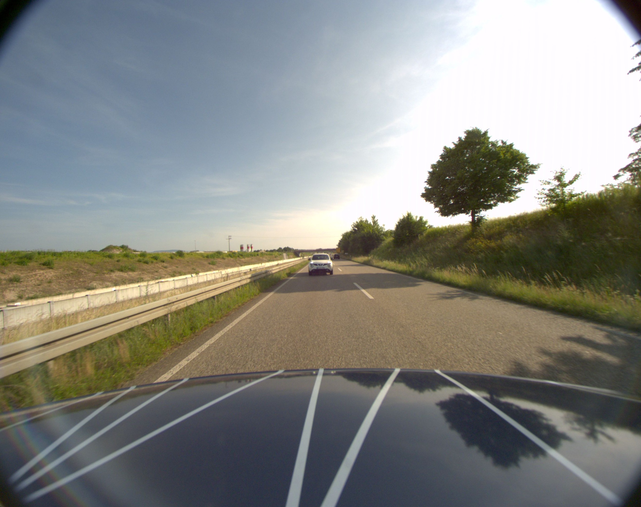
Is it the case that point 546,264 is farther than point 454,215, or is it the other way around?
point 454,215

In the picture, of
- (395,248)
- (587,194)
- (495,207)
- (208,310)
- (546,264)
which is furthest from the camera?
(395,248)

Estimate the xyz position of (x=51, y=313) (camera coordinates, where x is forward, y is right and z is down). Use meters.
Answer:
(14.49, -17.38, 3.69)

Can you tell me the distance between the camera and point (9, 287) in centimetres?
2967

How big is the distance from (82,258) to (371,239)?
59678 mm

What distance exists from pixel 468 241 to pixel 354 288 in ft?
40.7

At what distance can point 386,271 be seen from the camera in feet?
62.9

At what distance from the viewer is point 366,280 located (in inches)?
538

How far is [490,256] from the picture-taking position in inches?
511

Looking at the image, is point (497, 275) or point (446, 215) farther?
point (446, 215)

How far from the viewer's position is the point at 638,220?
28.4 feet

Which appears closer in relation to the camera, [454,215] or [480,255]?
[480,255]

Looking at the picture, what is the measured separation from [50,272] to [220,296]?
5110 cm

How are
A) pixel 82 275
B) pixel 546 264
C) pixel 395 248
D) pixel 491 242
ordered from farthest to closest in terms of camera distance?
pixel 82 275
pixel 395 248
pixel 491 242
pixel 546 264

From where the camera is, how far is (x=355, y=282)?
12.6m

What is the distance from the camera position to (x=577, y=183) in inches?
440

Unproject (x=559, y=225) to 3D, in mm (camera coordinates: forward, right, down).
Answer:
(11373, 12028, -1530)

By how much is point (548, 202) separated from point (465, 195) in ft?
20.1

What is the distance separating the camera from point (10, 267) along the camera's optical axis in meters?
33.5

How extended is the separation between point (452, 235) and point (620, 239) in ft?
46.6

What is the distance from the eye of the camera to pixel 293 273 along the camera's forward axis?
19237 mm

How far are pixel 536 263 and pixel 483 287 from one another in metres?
4.03

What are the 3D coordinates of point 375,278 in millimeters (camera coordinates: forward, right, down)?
(14169, 3348, 1432)
